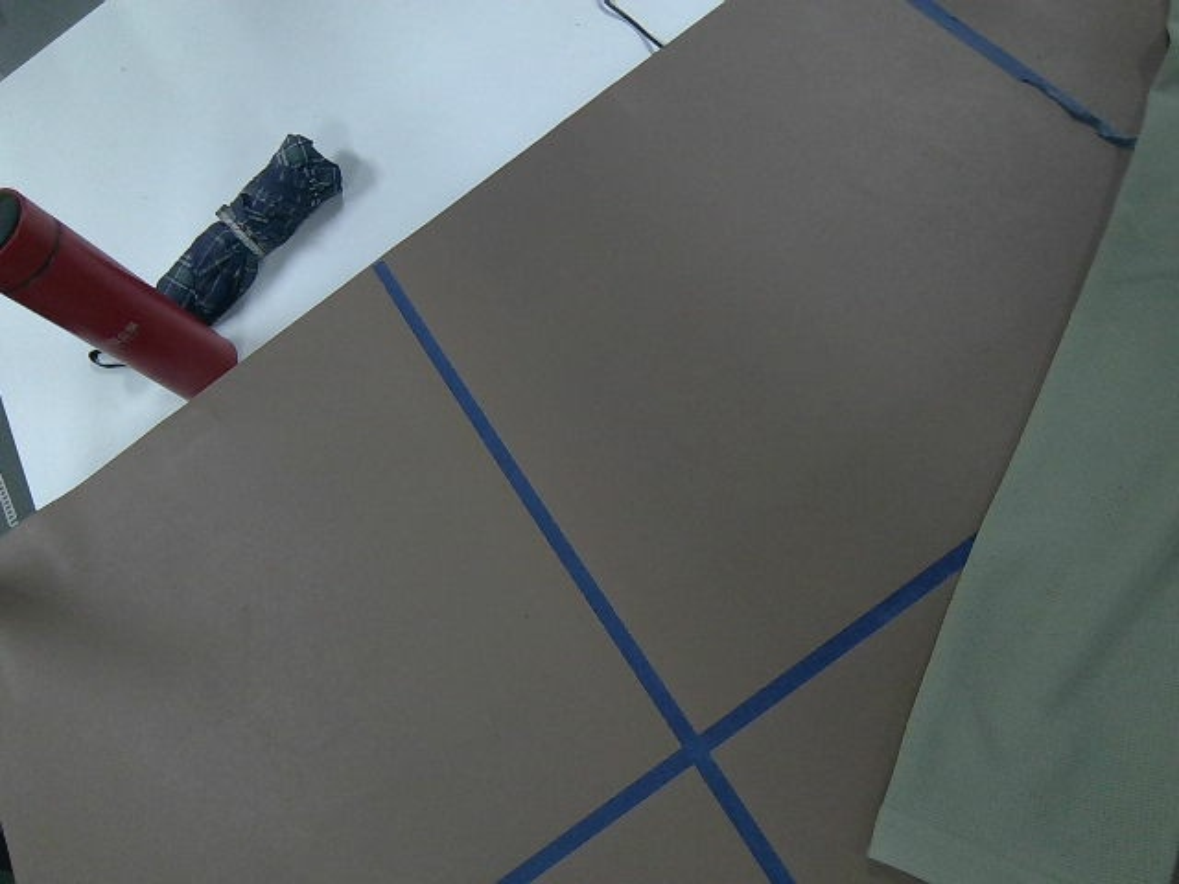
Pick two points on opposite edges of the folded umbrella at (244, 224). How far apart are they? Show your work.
True size: about 6.3 cm
Edge pixels: (223, 204), (273, 250)
Size in pixels = sqrt((273 - 223)^2 + (250 - 204)^2) = 68 px
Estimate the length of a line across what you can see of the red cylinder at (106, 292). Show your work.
True size: about 6.4 cm
Edge pixels: (76, 336), (124, 268)
Size in pixels = sqrt((124 - 76)^2 + (336 - 268)^2) = 83 px
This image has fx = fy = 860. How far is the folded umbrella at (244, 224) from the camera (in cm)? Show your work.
Depth = focal length * true size / size in pixels = 860 * 6.3 / 68 = 79.7 cm
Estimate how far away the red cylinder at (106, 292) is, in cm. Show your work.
Depth = focal length * true size / size in pixels = 860 * 6.4 / 83 = 66.3 cm
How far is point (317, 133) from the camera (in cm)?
84.1
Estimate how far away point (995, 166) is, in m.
0.51
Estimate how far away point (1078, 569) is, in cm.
42.4
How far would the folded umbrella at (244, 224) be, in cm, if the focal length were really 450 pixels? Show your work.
Depth = focal length * true size / size in pixels = 450 * 6.3 / 68 = 41.7 cm
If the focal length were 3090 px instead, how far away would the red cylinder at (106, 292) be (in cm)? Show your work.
Depth = focal length * true size / size in pixels = 3090 * 6.4 / 83 = 238.3 cm
